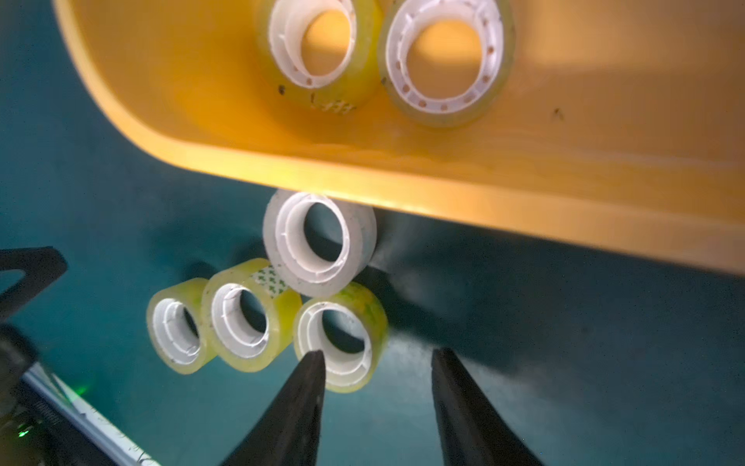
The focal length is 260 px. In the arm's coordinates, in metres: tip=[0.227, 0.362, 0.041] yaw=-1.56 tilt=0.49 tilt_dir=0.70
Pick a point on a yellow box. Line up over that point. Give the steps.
Yellow box: pixel (601, 156)
Where the gripper would land: (383, 352)
Error right in the image ~ 0.073 m
Error up in the image ~ 0.073 m
Image right, in the arm's axes = (cos(yaw), sin(yaw)) = (cos(-1.56), sin(-1.56)) = (0.011, -1.000)
Image up, in the arm's axes = (-sin(yaw), cos(yaw)) = (1.000, 0.011)
Move = error right * image right + error up * image up = 0.073 * (0.011, -1.000) + 0.073 * (1.000, 0.011) = (0.074, -0.072) m
New position = tip + move = (0.227, 0.362) + (0.074, -0.072) = (0.301, 0.290) m
Length of the move = sqrt(0.074**2 + (-0.072)**2) = 0.103 m
Lined up before moving (within 0.02 m)? 0.103 >= 0.02, so no
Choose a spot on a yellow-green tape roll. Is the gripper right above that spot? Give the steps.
Yellow-green tape roll: pixel (184, 350)
Where the gripper would land: (383, 352)
Error right in the image ~ -0.114 m
Error up in the image ~ -0.020 m
Image right, in the arm's axes = (cos(yaw), sin(yaw)) = (cos(-1.56), sin(-1.56)) = (0.011, -1.000)
Image up, in the arm's axes = (-sin(yaw), cos(yaw)) = (1.000, 0.011)
Move = error right * image right + error up * image up = -0.114 * (0.011, -1.000) + (-0.020) * (1.000, 0.011) = (-0.021, 0.114) m
New position = tip + move = (0.227, 0.362) + (-0.021, 0.114) = (0.206, 0.476) m
Length of the move = sqrt((-0.021)**2 + 0.114**2) = 0.116 m
Lined up (within 0.02 m)? 0.116 >= 0.02, so no
